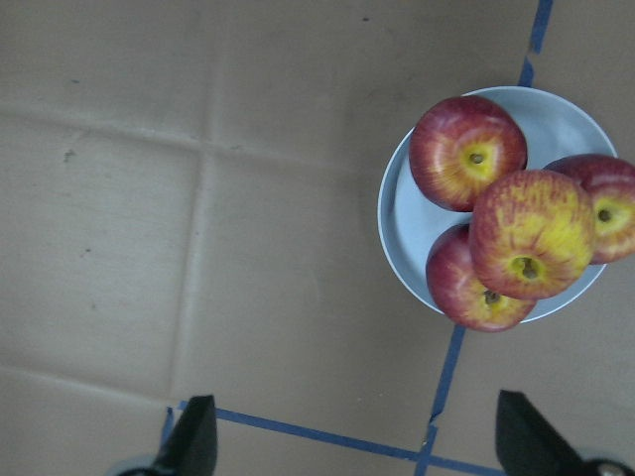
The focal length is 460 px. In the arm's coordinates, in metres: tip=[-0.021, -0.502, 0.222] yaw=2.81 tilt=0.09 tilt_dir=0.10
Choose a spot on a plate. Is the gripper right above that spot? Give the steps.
Plate: at (559, 129)
Spot straight below the gripper: (358, 271)
Offset right in the image ≈ 0.151 m
Offset up in the image ≈ 0.112 m
Image right, in the arm's axes = (cos(yaw), sin(yaw)) = (cos(2.81), sin(2.81)) = (-0.946, 0.326)
Image up, in the arm's axes = (-sin(yaw), cos(yaw)) = (-0.326, -0.946)
Move = offset right * image right + offset up * image up = 0.151 * (-0.946, 0.326) + 0.112 * (-0.326, -0.946) = (-0.179, -0.057) m
New position = tip + move = (-0.021, -0.502) + (-0.179, -0.057) = (-0.200, -0.559) m
Distance to move = sqrt((-0.179)^2 + (-0.057)^2) = 0.188 m
Lined up (within 0.02 m)? 0.188 >= 0.02, so no
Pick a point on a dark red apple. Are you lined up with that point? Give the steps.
Dark red apple: at (607, 178)
Spot straight below the gripper: (358, 271)
Offset right in the image ≈ 0.160 m
Offset up in the image ≈ 0.075 m
Image right, in the arm's axes = (cos(yaw), sin(yaw)) = (cos(2.81), sin(2.81)) = (-0.946, 0.326)
Image up, in the arm's axes = (-sin(yaw), cos(yaw)) = (-0.326, -0.946)
Move = offset right * image right + offset up * image up = 0.160 * (-0.946, 0.326) + 0.075 * (-0.326, -0.946) = (-0.176, -0.019) m
New position = tip + move = (-0.021, -0.502) + (-0.176, -0.019) = (-0.197, -0.521) m
Distance to move = sqrt((-0.176)^2 + (-0.019)^2) = 0.177 m
Lined up (within 0.02 m)? 0.177 >= 0.02, so no
